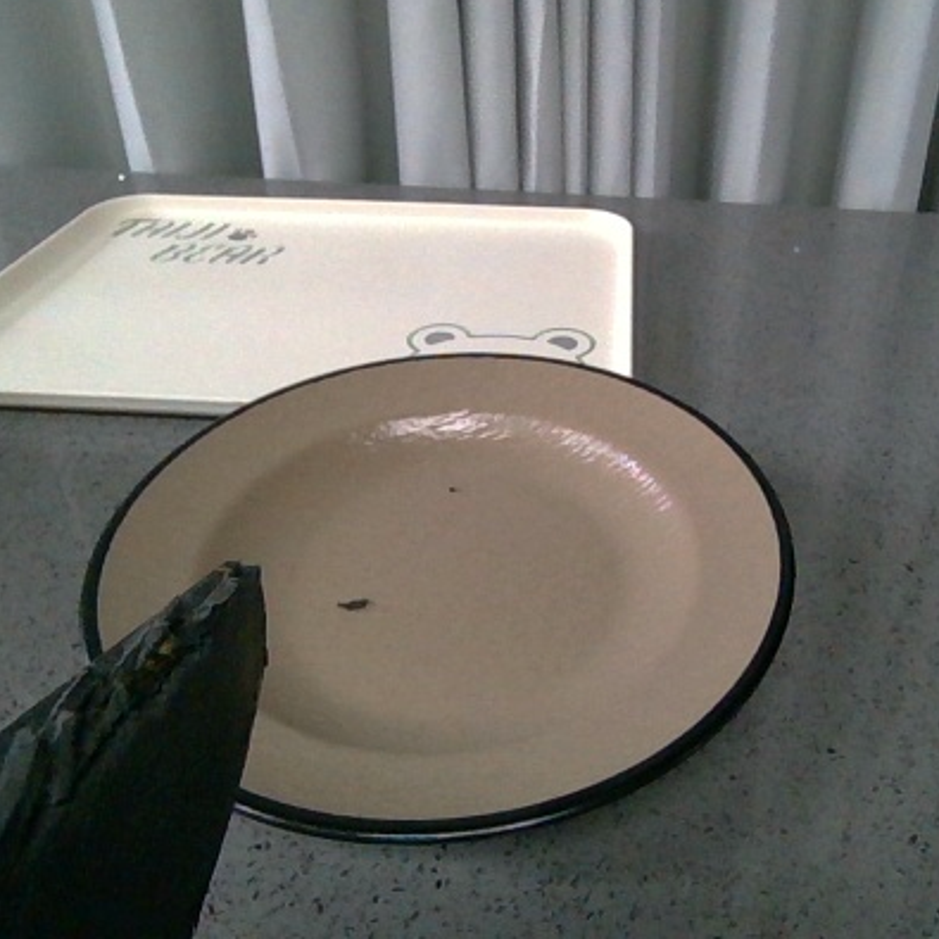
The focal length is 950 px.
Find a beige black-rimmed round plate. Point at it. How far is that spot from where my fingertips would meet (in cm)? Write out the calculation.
Where the fingertips would meet: at (626, 592), depth ≈ 10.0 cm
Beige black-rimmed round plate: at (528, 564), depth ≈ 34.4 cm
Ahead = object depth - fingertip depth = 34.4 - 10.0 = 24.4 cm
Right of the fingertips ≈ -1.6 cm
Down from the fingertips ≈ 4.4 cm
Straight-line distance = sqrt(ahead^2 + right^2 + down^2) = sqrt(24.4^2 + (-1.6)^2 + 4.4^2) = 24.8 cm
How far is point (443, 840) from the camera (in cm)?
22.2
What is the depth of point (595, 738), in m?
0.257
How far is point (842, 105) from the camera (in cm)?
70.3
